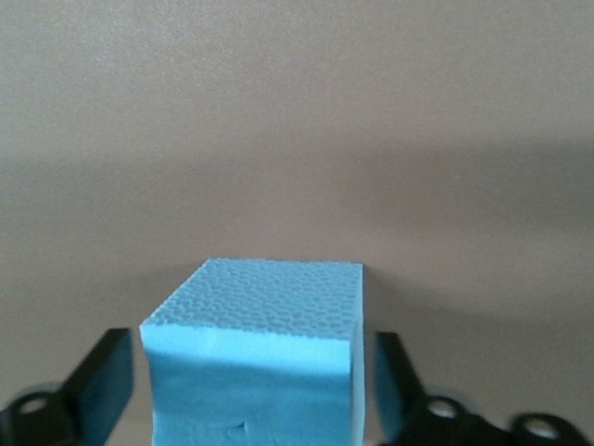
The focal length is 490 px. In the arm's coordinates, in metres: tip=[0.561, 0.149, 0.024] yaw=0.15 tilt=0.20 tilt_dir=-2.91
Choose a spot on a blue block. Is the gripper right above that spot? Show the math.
Blue block: at (254, 372)
Spot straight below the gripper: (256, 349)
Gap right in the picture ~ 0.008 m
Gap up in the picture ~ 0.011 m (measured parallel to the ground, though from here the point appears below the landing spot)
Picture right, in the arm's axes = (cos(yaw), sin(yaw)) = (cos(0.15), sin(0.15)) = (0.989, 0.149)
Picture up, in the arm's axes = (-sin(yaw), cos(yaw)) = (-0.149, 0.989)
Move = gap right * picture right + gap up * picture up = 0.008 * (0.989, 0.149) + 0.011 * (-0.149, 0.989) = (0.006, 0.012) m
Target = tip + move = (0.561, 0.149) + (0.006, 0.012) = (0.567, 0.161) m
Length of the move = sqrt(0.006**2 + 0.012**2) = 0.013 m
Lined up (within 0.02 m)? 0.013 < 0.02, so yes
